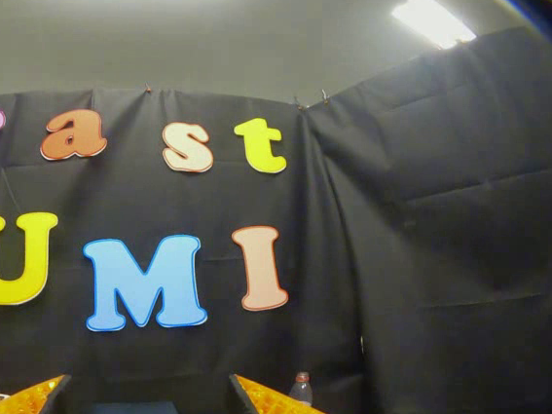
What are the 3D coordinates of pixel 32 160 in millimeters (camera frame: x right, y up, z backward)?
(-798, 224, -853)

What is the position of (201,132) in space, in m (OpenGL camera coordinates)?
(-0.273, 0.338, -1.208)

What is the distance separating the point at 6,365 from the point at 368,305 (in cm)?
112.1

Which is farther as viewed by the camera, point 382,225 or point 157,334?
point 382,225

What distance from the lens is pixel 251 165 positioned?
4.043 ft

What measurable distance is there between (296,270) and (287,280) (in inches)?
2.22

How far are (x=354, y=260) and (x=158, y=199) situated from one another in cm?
69.5

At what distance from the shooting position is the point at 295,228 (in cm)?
118.2

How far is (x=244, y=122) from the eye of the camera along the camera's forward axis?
52.75 inches

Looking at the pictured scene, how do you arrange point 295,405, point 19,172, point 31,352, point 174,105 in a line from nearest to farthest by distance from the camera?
point 295,405 < point 31,352 < point 19,172 < point 174,105

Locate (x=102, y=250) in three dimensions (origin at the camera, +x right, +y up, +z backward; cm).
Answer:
(-50.3, -14.1, -82.7)

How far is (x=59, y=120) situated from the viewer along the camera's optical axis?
967mm

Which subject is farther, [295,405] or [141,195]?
[141,195]

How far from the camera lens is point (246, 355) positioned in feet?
2.929

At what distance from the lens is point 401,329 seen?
0.845 m

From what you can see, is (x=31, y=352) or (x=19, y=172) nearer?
(x=31, y=352)

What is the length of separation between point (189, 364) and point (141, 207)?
22.99 inches

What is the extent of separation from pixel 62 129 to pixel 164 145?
0.392m

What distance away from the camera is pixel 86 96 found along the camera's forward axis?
1077mm

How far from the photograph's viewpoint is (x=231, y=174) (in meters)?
1.170

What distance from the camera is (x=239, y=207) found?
111.5 cm

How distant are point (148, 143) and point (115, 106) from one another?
25.5 centimetres

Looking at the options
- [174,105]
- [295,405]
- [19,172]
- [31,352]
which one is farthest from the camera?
[174,105]
